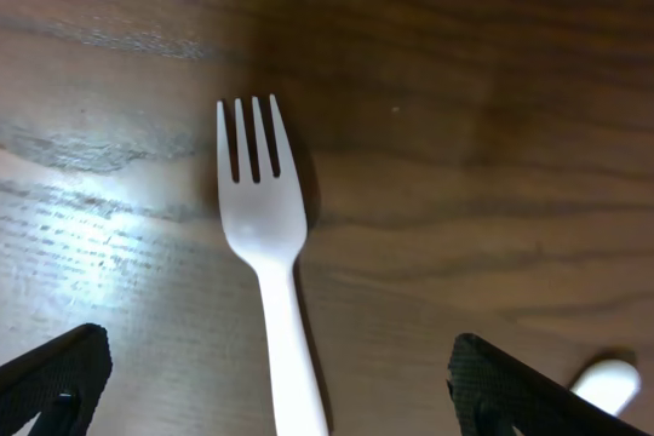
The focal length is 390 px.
Centering the tool tip on the white plastic utensil at pixel (607, 386) calls for a sideways translation of 0.137 m to the right.
The white fork at pixel (262, 206) sits 0.047 m from the gripper's fingertips.
